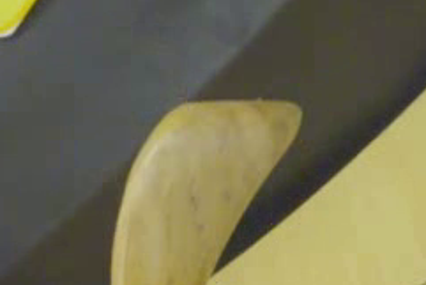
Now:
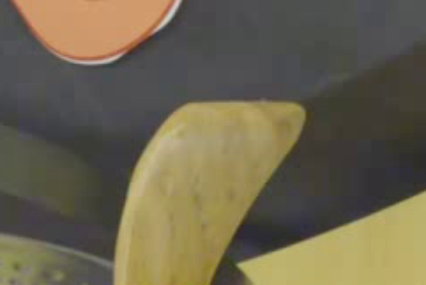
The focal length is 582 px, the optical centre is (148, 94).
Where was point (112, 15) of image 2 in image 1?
out of view
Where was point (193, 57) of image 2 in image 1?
out of view
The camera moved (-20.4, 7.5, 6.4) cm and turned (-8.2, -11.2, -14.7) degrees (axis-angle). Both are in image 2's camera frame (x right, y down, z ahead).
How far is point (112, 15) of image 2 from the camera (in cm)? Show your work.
In image 1: out of view, so can't triangulate
Estimated depth ≈ 72.7 cm
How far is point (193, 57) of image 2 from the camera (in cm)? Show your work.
In image 1: out of view, so can't triangulate
Estimated depth ≈ 69.8 cm
